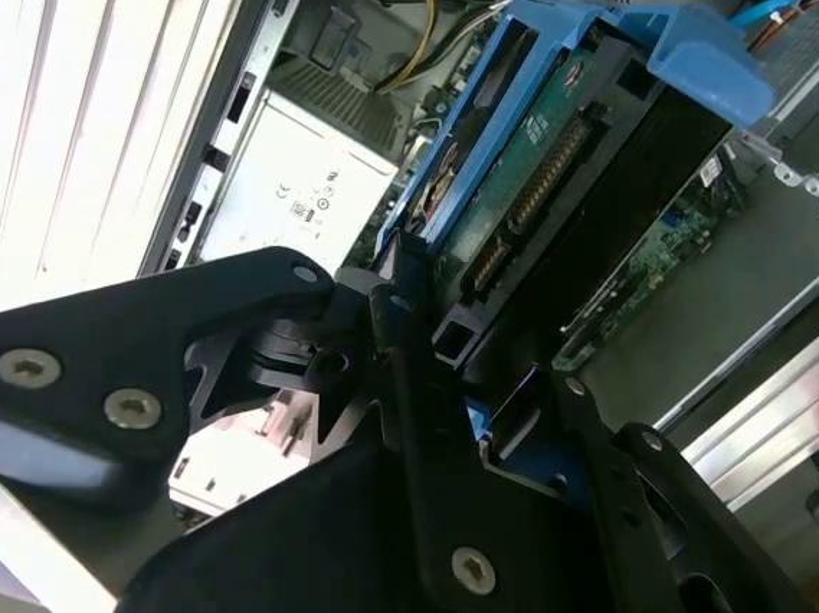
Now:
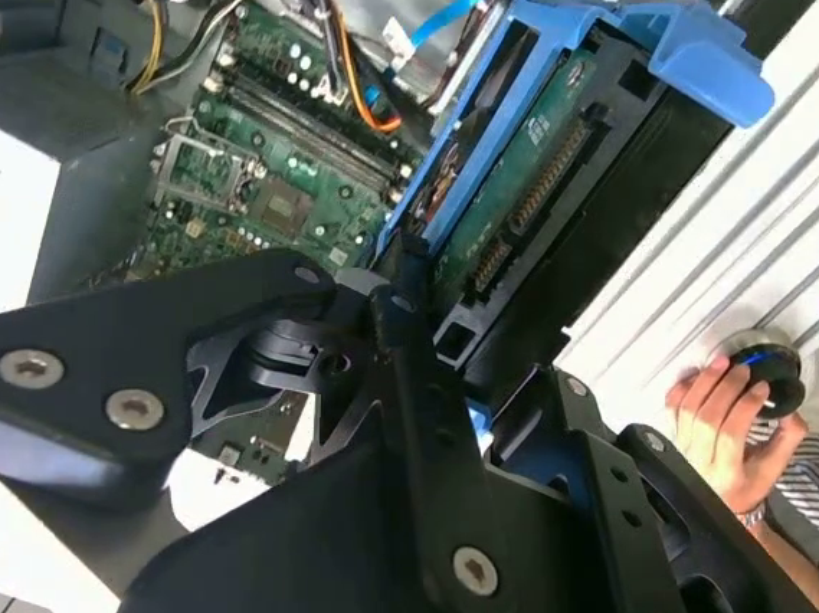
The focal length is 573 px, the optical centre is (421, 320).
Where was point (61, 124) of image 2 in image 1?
[371, 127]
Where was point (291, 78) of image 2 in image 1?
hidden
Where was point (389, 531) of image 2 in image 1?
on the gripper
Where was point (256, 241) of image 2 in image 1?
hidden
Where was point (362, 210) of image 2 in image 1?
hidden
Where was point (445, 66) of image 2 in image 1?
hidden
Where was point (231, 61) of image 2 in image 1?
hidden
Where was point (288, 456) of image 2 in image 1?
hidden
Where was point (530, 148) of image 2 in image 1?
moved
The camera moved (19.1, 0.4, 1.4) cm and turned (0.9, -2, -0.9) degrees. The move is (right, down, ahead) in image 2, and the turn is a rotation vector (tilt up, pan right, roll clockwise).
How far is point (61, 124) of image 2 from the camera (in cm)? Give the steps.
Match in image 1: (371, 127)
Lens distortion: small
Corrected for the turn = (371, 127) rotated by (-0.9, 2, 0.9) degrees = (394, 137)
Disparity in x = 394 - 61 = 333 px
Pixels from centre = 394 - 421 = -27 px
Depth = (focal length * move right - pixels from centre * move ahead) / disparity = (573 * 19.1 - (-27) * 1.4) / 333 = (10944.3 - (-37.8)) / 333 = 10982.1 / 333 = 33.0 cm
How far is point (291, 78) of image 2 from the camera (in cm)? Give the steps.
Match in image 1: hidden, so can't triangulate
Depth: about 38.8 cm
